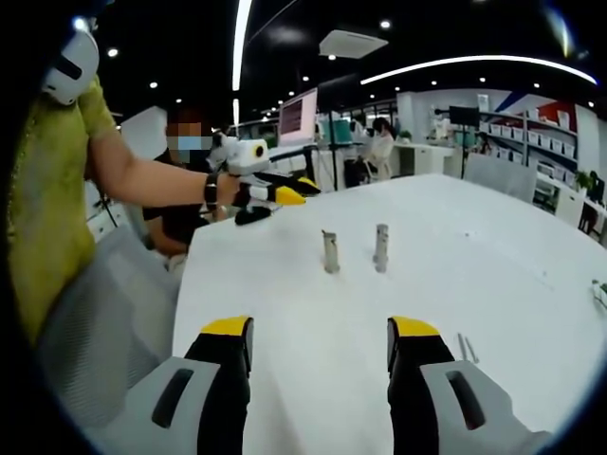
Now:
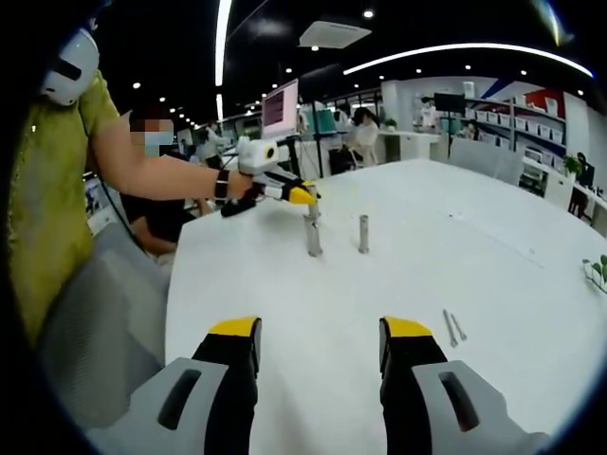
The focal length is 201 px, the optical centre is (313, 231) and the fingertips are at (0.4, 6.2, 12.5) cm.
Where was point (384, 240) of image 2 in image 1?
[400, 258]
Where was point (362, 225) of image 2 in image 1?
[379, 235]
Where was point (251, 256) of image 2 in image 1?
[264, 265]
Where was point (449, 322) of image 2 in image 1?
[463, 345]
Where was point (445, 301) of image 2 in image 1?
[457, 322]
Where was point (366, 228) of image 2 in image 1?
[384, 238]
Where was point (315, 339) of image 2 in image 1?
[326, 356]
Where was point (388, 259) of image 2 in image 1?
[404, 278]
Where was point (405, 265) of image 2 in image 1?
[421, 285]
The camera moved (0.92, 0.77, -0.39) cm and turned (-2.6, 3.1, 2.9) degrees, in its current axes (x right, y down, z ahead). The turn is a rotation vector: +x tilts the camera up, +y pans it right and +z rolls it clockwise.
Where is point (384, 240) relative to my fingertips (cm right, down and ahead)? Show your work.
Match in image 1: (400, 258)
Lens distortion: small
Without the rotation = (400, 258) rotated by (2.6, -3.1, -2.9) degrees = (388, 244)
Shift in x = 388 - 384 = 4 px, too small to triangulate
Estimated depth ≈ 34.4 cm
Right of the camera ≈ 12.6 cm
Down from the camera ≈ 1.7 cm
Offset = (right, down, depth) - fingertips = (12.6, 1.7, 34.4) - (0.4, 6.2, 12.5) = (12.2, -4.5, 21.9) cm
Between the fingers? no
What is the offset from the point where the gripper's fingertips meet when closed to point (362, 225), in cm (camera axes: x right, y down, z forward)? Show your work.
Match in image 1: (379, 235)
Lens distortion: small
Without the rotation = (379, 235) rotated by (2.6, -3.1, -2.9) degrees = (367, 223)
Shift in x = 367 - 362 = 5 px, too small to triangulate
Estimated depth ≈ 29.6 cm
Right of the camera = (x - centre x) × depth / focal length = (362 - 313) × 29.6 / 201 = 7.2 cm
Down from the camera = (y - centre y) × depth / focal length = (225 - 231) × 29.6 / 201 = -0.9 cm
Offset = (right, down, depth) - fingertips = (7.2, -0.9, 29.6) - (0.4, 6.2, 12.5) = (6.8, -7.1, 17.1) cm
Between the fingers? no
